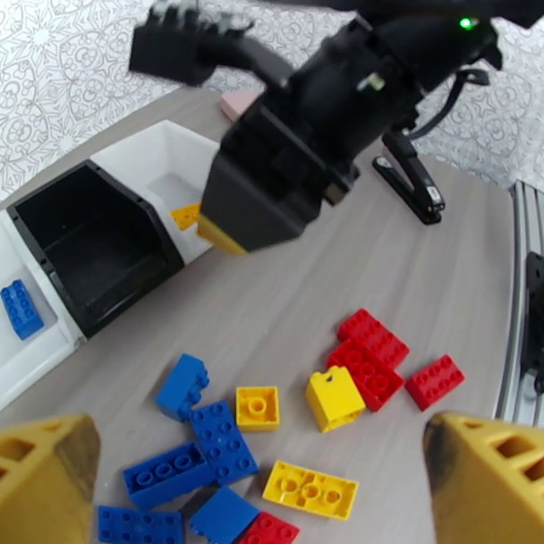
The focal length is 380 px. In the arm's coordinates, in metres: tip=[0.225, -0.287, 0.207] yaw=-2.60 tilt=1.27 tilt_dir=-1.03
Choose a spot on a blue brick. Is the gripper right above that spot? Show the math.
Blue brick: at (20, 309)
Spot straight below the gripper: (253, 508)
Error right in the picture: about -0.239 m
Error up in the picture: about 0.165 m
Picture right, in the arm's axes = (cos(yaw), sin(yaw)) = (cos(-2.60), sin(-2.60)) = (-0.857, -0.516)
Picture up, in the arm's axes = (-sin(yaw), cos(yaw)) = (0.516, -0.857)
Move = error right * picture right + error up * picture up = -0.239 * (-0.857, -0.516) + 0.165 * (0.516, -0.857) = (0.290, -0.018) m
Goal = tip + move = (0.225, -0.287) + (0.290, -0.018) = (0.515, -0.305) m
Length of the move = sqrt(0.290^2 + (-0.018)^2) = 0.291 m
Lined up (within 0.02 m)? 0.291 >= 0.02, so no
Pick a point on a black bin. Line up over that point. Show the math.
Black bin: at (102, 242)
Spot straight below the gripper: (253, 508)
Error right in the picture: about -0.176 m
Error up in the picture: about 0.279 m
Picture right, in the arm's axes = (cos(yaw), sin(yaw)) = (cos(-2.60), sin(-2.60)) = (-0.857, -0.516)
Picture up, in the arm's axes = (-sin(yaw), cos(yaw)) = (0.516, -0.857)
Move = error right * picture right + error up * picture up = -0.176 * (-0.857, -0.516) + 0.279 * (0.516, -0.857) = (0.295, -0.148) m
Goal = tip + move = (0.225, -0.287) + (0.295, -0.148) = (0.520, -0.435) m
Length of the move = sqrt(0.295^2 + (-0.148)^2) = 0.330 m
Lined up already (within 0.02 m)? 0.330 >= 0.02, so no
